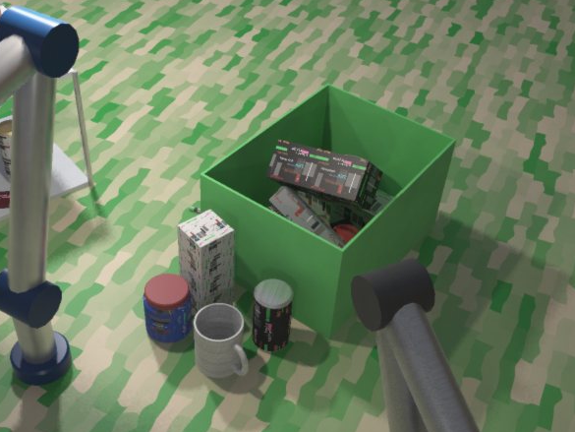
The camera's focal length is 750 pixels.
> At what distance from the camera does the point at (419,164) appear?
5.0ft
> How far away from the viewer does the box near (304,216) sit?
4.2ft
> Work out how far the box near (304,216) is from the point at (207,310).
0.8ft
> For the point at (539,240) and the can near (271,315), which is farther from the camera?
the point at (539,240)
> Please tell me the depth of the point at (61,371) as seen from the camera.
4.0ft
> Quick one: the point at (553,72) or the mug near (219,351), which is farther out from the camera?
the point at (553,72)
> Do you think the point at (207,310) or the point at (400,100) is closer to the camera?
the point at (207,310)
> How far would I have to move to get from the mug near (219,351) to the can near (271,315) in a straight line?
0.3ft
